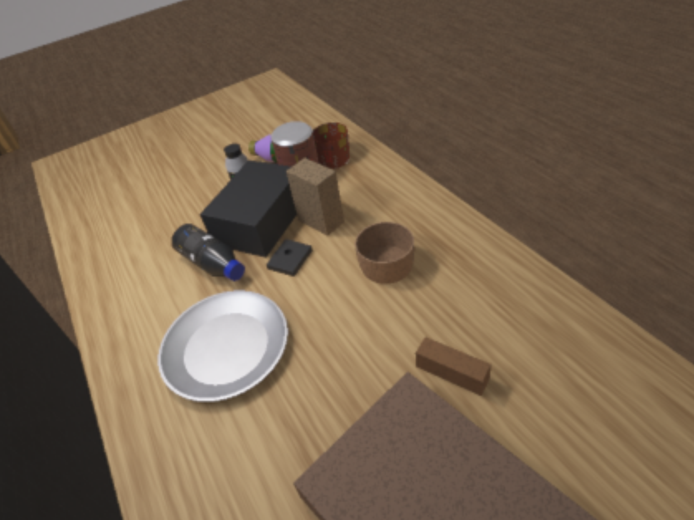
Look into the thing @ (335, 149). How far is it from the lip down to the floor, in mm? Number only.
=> 58
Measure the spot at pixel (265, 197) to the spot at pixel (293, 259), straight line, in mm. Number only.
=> 113
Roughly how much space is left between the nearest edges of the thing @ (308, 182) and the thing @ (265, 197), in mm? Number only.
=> 10
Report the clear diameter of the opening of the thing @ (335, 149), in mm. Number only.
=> 68
